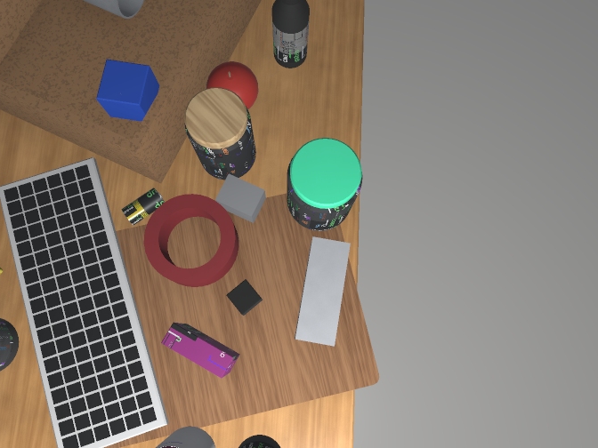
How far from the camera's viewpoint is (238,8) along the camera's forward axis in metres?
0.67

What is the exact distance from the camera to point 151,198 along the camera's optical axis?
65.2cm

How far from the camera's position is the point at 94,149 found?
2.184 feet

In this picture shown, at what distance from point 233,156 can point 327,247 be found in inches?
6.17

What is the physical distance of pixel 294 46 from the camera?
671 millimetres

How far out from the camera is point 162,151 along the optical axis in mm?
639

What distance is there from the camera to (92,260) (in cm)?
64.2

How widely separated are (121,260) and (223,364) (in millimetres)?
203

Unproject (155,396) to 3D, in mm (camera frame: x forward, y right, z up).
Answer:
(611, -174, -209)

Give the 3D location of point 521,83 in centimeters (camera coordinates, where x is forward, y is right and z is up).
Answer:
(174.6, 76.2, 48.2)

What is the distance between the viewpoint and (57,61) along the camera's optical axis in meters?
0.71

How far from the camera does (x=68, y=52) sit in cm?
71.9

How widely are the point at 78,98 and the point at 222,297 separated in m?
0.34

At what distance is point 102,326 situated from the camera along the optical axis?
0.62 meters

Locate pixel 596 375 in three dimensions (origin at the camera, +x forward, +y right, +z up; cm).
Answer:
(154.3, 89.8, -45.8)

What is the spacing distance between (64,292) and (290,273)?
0.28m

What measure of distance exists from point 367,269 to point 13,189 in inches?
44.18
